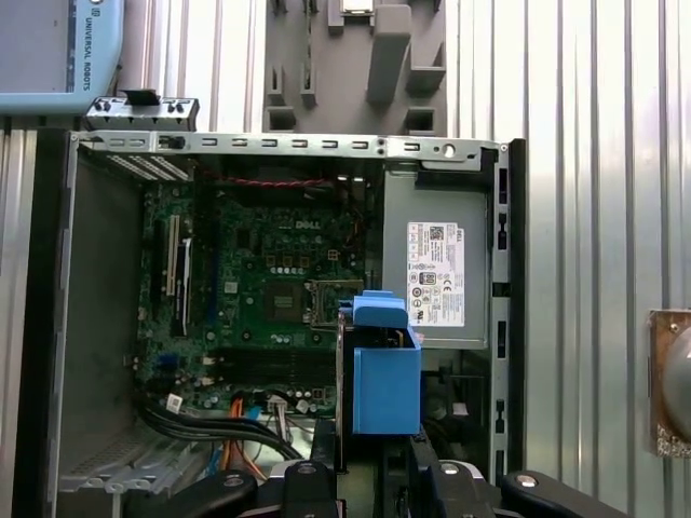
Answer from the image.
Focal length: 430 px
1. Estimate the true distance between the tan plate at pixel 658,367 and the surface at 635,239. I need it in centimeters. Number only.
14.3
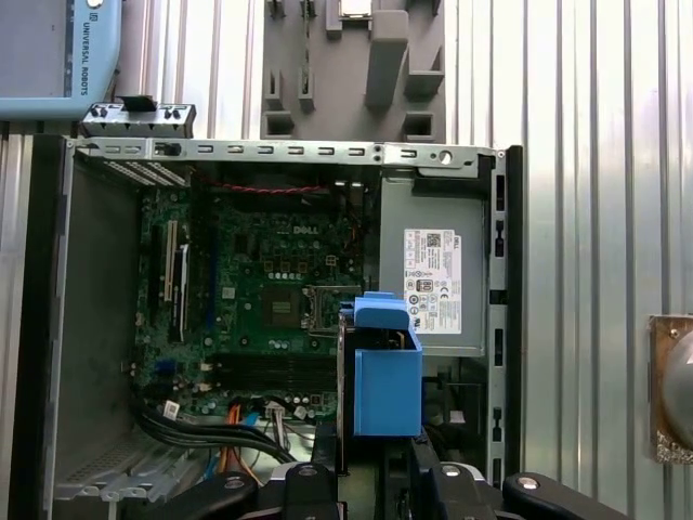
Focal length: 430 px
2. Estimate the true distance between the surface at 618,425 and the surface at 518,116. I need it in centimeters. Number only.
36.3
